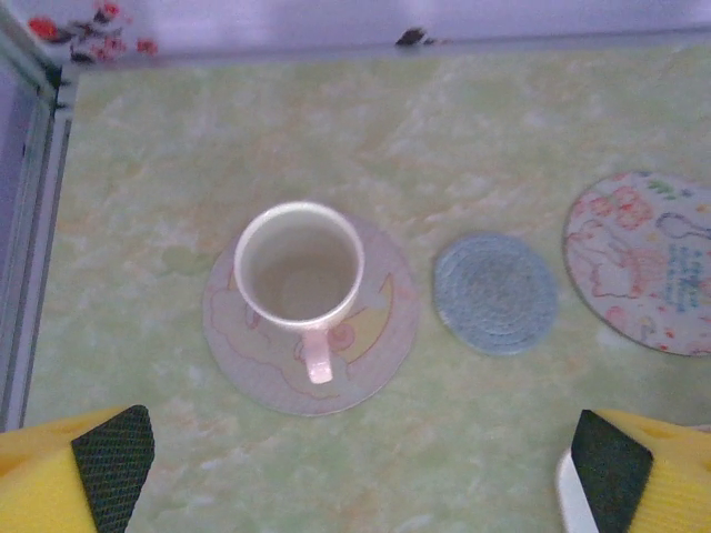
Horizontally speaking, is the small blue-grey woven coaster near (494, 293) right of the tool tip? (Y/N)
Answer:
Y
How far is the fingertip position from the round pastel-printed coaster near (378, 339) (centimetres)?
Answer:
26.9
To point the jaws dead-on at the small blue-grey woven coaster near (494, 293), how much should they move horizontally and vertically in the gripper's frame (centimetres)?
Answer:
right 11.3, down 13.0
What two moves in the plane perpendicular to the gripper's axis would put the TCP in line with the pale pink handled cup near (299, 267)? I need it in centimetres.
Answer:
left 5.5, down 11.2
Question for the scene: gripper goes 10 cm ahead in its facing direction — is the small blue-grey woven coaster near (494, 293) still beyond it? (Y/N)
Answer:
Y
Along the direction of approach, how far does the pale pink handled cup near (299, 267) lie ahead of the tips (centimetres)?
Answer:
26.0
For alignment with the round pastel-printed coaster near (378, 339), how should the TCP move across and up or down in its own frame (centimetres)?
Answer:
right 1.3, down 15.7
